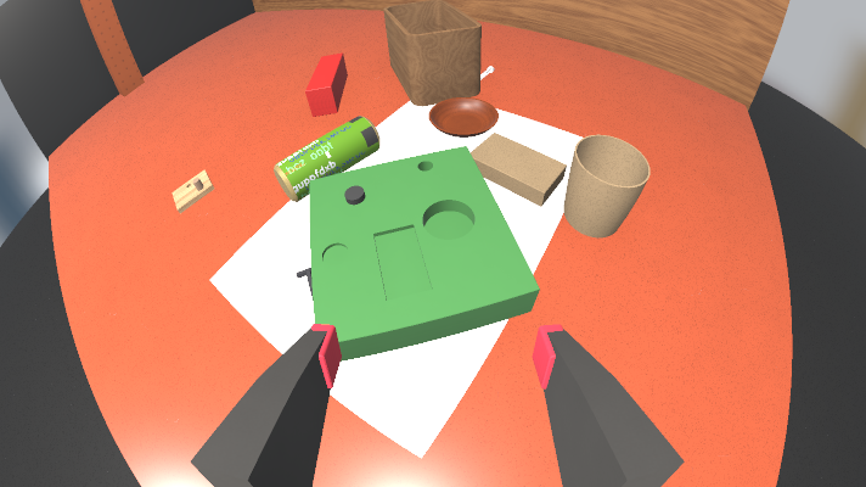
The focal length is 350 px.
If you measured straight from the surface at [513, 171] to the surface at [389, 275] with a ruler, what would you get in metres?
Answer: about 0.190 m
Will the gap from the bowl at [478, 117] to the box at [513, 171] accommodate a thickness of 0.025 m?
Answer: no
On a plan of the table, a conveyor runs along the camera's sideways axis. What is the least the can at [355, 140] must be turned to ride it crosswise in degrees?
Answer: about 51°
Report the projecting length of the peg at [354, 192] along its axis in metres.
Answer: about 0.007 m
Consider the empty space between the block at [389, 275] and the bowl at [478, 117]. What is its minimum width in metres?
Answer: about 0.052 m
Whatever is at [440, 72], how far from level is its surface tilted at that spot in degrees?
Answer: about 90°
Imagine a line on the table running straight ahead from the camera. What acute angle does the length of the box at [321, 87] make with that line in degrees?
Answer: about 0°
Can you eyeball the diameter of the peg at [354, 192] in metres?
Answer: about 0.020 m
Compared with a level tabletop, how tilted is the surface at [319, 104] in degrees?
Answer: about 90°
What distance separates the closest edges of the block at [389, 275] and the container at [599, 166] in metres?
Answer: about 0.079 m
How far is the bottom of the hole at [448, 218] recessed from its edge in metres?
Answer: about 0.016 m
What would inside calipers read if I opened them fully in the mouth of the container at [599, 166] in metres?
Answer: about 0.077 m
